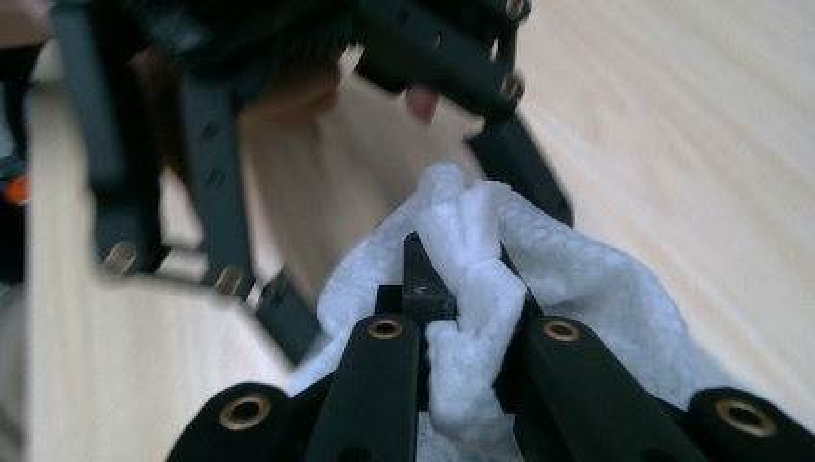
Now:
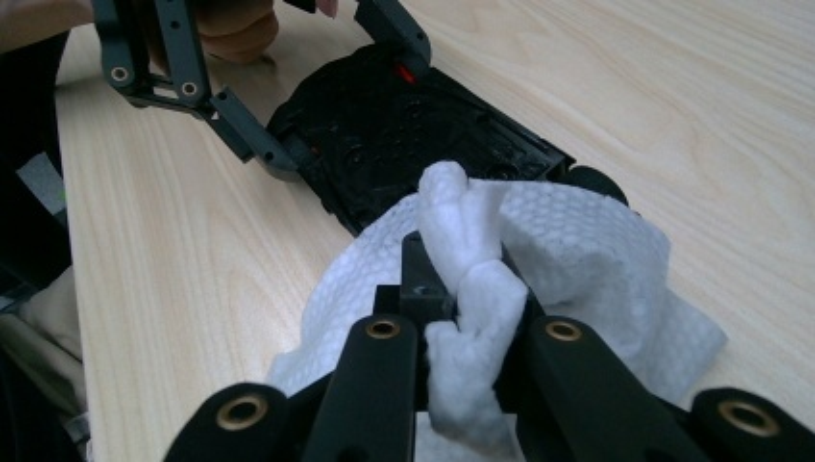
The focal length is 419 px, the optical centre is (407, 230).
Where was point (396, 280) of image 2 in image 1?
moved
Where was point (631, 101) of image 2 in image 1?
[814, 311]
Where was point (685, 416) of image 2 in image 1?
on the gripper
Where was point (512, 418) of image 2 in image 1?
moved
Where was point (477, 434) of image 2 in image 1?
moved
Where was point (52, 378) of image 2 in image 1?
out of view
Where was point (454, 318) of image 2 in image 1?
moved
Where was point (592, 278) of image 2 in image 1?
moved
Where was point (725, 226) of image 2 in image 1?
out of view
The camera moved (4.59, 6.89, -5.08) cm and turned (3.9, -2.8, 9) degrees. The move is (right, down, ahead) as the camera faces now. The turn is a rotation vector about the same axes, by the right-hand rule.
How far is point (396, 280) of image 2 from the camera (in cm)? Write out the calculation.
In image 1: it moved, so can't triangulate
Estimated depth ≈ 9.3 cm
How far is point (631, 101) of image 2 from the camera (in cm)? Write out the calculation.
In image 1: (814, 311)
Lens distortion: small
Corrected for the turn = (814, 311) rotated by (-3.9, 2.8, -9) degrees = (871, 275)
Shift in x = 871 - 631 = 240 px
Pixels from centre = 871 - 407 = 464 px
Depth = (focal length * move right - pixels from centre * move ahead) / shift = (419 * 4.59 - 464 * (-5.08)) / 240 = (1923.21 - (-2357.12)) / 240 = 4280.33 / 240 = 17.8 cm
